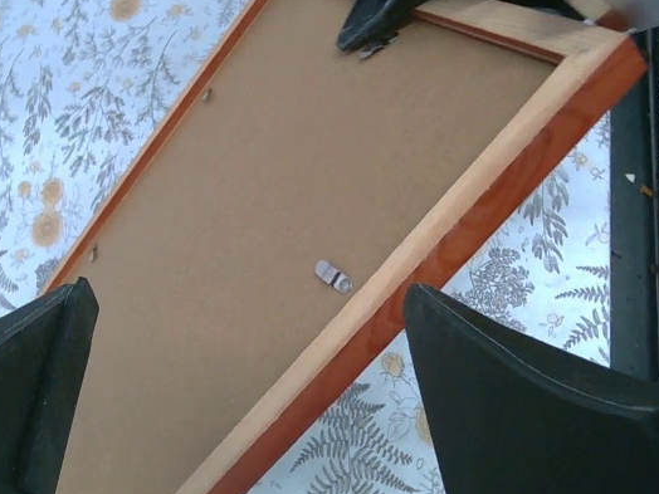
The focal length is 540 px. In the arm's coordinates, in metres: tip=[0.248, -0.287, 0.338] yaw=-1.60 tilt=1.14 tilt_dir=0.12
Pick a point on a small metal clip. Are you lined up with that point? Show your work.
Small metal clip: at (326, 272)
Spot straight below the gripper: (321, 315)
Offset right in the image ≈ 0.000 m
Offset up in the image ≈ 0.021 m
Image right, in the arm's axes = (cos(yaw), sin(yaw)) = (cos(-1.60), sin(-1.60)) = (-0.029, -1.000)
Image up, in the arm's axes = (-sin(yaw), cos(yaw)) = (1.000, -0.029)
Move = offset right × image right + offset up × image up = 0.000 × (-0.029, -1.000) + 0.021 × (1.000, -0.029) = (0.021, -0.001) m
New position = tip + move = (0.248, -0.287) + (0.021, -0.001) = (0.269, -0.288) m
Length of the move = √(0.021² + (-0.001)²) = 0.021 m
Lined up (within 0.02 m)? 0.021 ≥ 0.02, so no
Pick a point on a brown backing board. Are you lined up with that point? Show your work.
Brown backing board: at (333, 156)
Spot straight below the gripper: (321, 315)
Offset right in the image ≈ 0.003 m
Offset up in the image ≈ 0.085 m
Image right, in the arm's axes = (cos(yaw), sin(yaw)) = (cos(-1.60), sin(-1.60)) = (-0.029, -1.000)
Image up, in the arm's axes = (-sin(yaw), cos(yaw)) = (1.000, -0.029)
Move = offset right × image right + offset up × image up = 0.003 × (-0.029, -1.000) + 0.085 × (1.000, -0.029) = (0.085, -0.005) m
New position = tip + move = (0.248, -0.287) + (0.085, -0.005) = (0.333, -0.292) m
Length of the move = √(0.085² + (-0.005)²) = 0.085 m
Lined up (within 0.02 m)? 0.085 ≥ 0.02, so no
